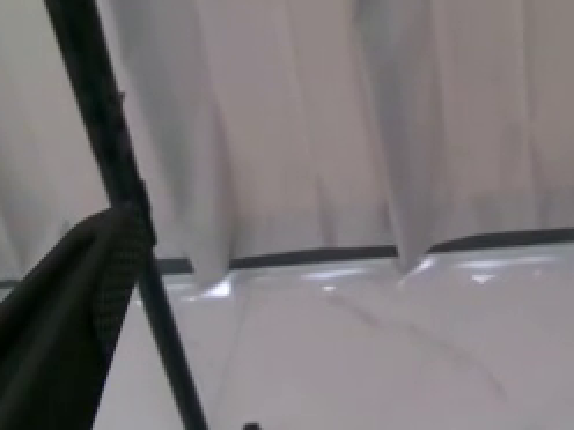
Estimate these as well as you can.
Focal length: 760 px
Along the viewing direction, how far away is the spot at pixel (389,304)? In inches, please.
Somewhere near 51.9 inches.
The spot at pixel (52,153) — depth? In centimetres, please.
144.2 centimetres from the camera.
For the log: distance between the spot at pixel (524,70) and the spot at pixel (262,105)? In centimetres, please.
My estimate is 44.6 centimetres.
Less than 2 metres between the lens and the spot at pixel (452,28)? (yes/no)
Yes.
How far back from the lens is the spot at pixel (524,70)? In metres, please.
It's 1.221 metres away.
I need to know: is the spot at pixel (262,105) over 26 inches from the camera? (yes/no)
Yes.
